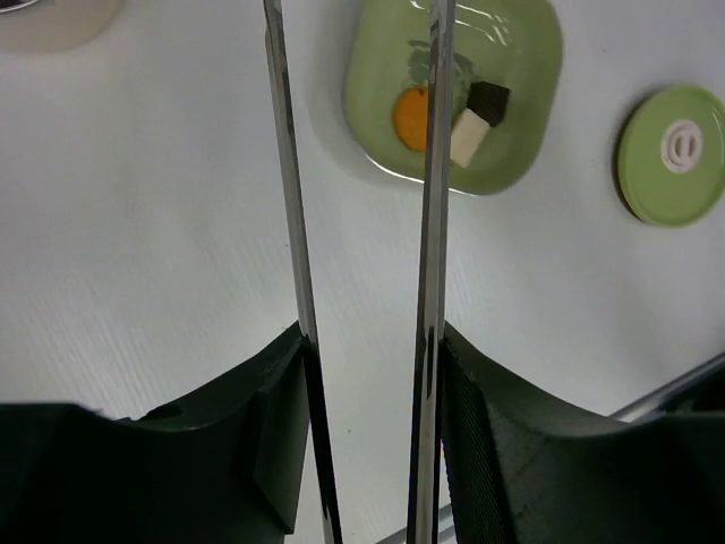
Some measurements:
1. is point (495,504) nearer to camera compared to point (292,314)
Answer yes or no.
Yes.
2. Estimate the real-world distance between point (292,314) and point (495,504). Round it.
About 25 cm.
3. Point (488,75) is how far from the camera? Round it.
About 31 cm.
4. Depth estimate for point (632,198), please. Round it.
About 35 cm.
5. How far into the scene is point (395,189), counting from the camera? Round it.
About 31 cm.
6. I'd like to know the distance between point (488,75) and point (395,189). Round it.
About 11 cm.
